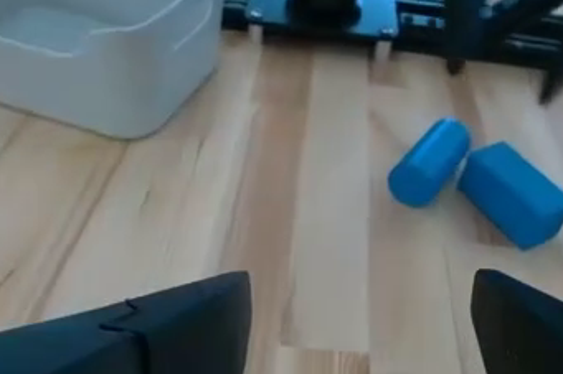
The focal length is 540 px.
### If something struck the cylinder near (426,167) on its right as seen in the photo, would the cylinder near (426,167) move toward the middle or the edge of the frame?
the middle

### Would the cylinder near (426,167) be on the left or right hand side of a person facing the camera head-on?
left

